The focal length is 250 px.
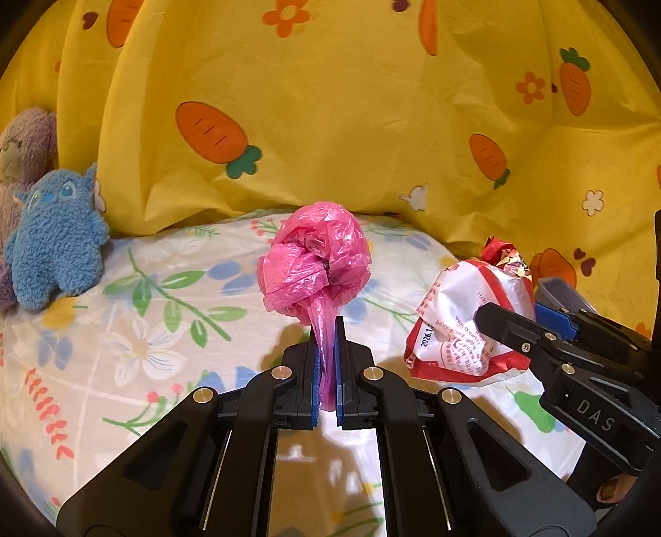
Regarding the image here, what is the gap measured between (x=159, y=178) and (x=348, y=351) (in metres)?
0.351

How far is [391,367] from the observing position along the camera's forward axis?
230mm

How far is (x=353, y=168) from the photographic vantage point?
360 millimetres

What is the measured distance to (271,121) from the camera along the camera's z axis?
0.331 meters

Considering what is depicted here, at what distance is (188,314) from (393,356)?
222 mm

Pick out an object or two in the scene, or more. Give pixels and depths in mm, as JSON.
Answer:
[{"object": "pink bag", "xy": [316, 256], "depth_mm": 104}]

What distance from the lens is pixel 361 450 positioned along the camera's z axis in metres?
0.157

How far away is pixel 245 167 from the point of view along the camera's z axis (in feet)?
1.238

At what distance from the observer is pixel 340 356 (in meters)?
0.085

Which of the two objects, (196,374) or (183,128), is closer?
(196,374)

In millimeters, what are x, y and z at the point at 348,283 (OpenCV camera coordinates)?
(10, 9, 114)

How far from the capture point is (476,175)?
470 millimetres

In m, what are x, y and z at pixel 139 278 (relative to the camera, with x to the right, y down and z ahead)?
(-0.238, 0.020, 0.254)

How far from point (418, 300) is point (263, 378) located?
27.7 cm

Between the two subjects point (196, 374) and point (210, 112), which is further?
point (210, 112)

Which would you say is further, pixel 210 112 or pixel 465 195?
pixel 465 195

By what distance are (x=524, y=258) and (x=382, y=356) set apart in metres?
0.535

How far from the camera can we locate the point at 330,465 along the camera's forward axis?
14.4cm
